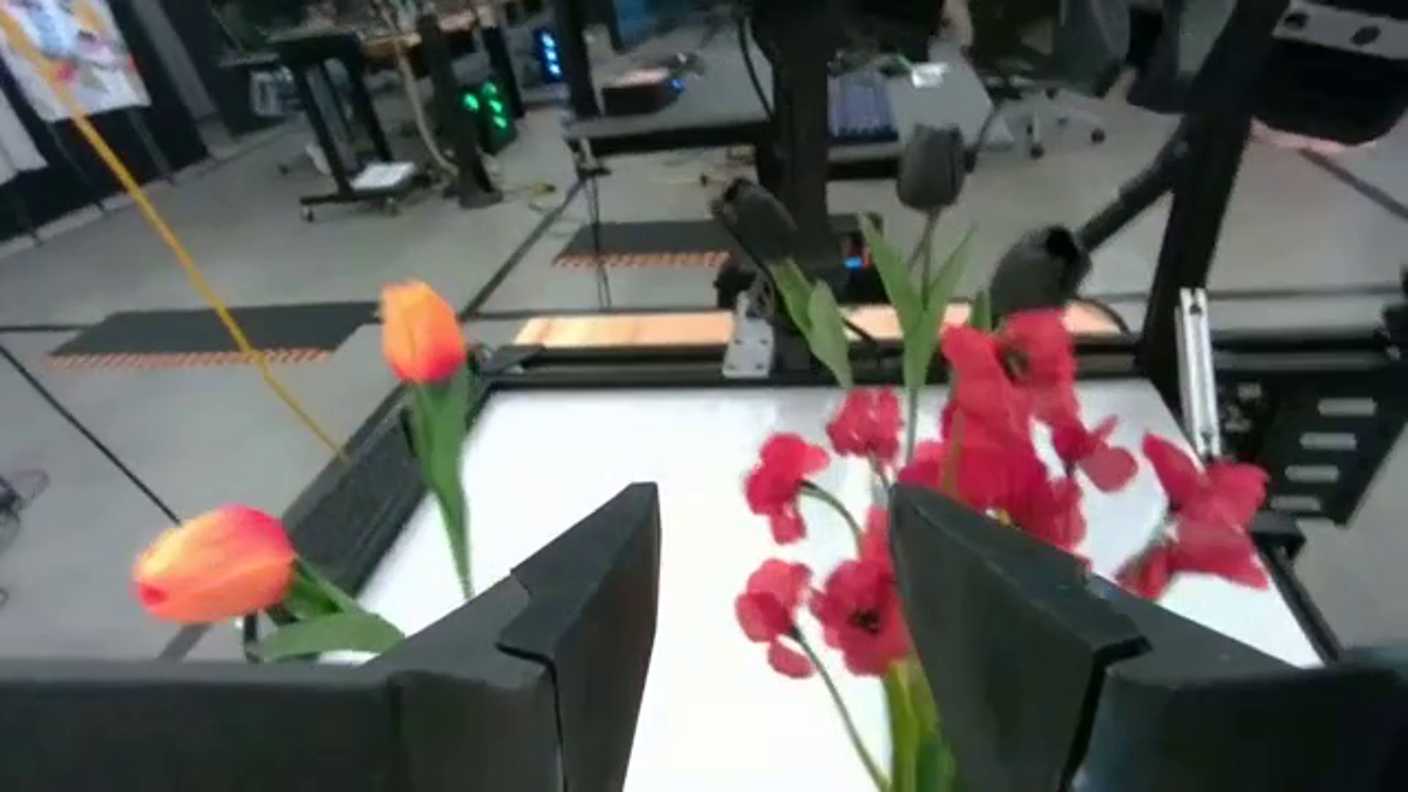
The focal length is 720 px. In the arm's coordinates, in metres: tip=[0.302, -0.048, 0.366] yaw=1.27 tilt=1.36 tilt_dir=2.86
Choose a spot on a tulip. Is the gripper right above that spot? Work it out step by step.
Tulip: pixel (212, 573)
Where the gripper would land: below the image
Offset right in the image ≈ -0.175 m
Offset up in the image ≈ 0.078 m
Image right, in the arm's axes = (cos(yaw), sin(yaw)) = (cos(1.27), sin(1.27)) = (0.296, 0.955)
Image up, in the arm's axes = (-sin(yaw), cos(yaw)) = (-0.955, 0.296)
Move = offset right × image right + offset up × image up = -0.175 × (0.296, 0.955) + 0.078 × (-0.955, 0.296) = (-0.126, -0.144) m
New position = tip + move = (0.302, -0.048) + (-0.126, -0.144) = (0.176, -0.192) m
Distance to move = √((-0.126)² + (-0.144)²) = 0.191 m
Lined up (within 0.02 m)? 0.191 ≥ 0.02, so no
